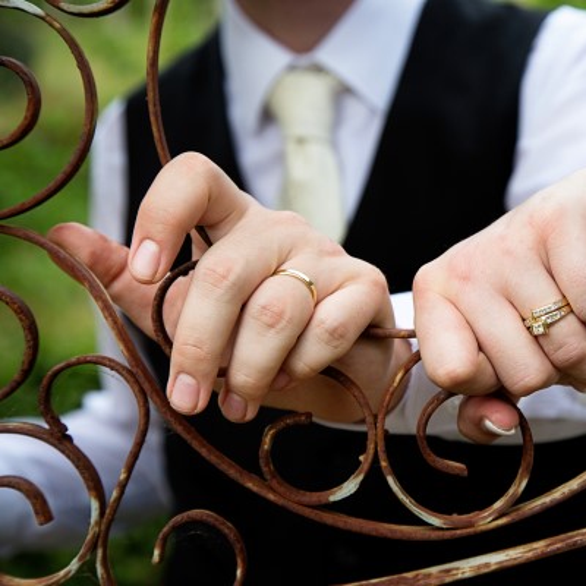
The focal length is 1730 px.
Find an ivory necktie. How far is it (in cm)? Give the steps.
Position in the image: (309, 148)
Opposite edges: (299, 69), (325, 235)
Size in the image = √((325 - 299)² + (235 - 69)²) = 168 px
Real size ≈ 16.0 cm
Depth = focal length · real size / size in the image = 1730 · 16.0 / 168 = 164.8 cm
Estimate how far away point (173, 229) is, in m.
1.01
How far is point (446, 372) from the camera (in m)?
1.00
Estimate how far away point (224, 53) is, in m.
1.74
